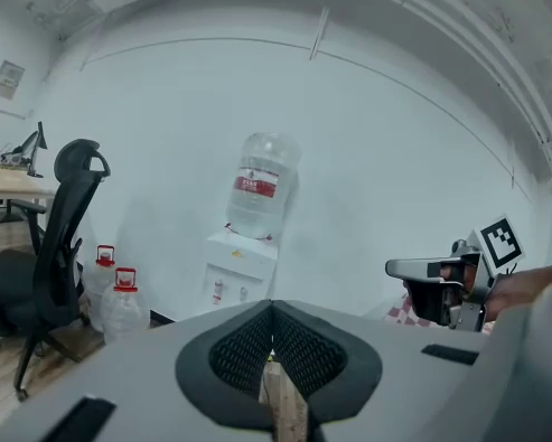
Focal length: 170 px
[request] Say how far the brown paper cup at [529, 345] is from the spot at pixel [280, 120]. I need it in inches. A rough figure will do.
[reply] Brown paper cup not visible.
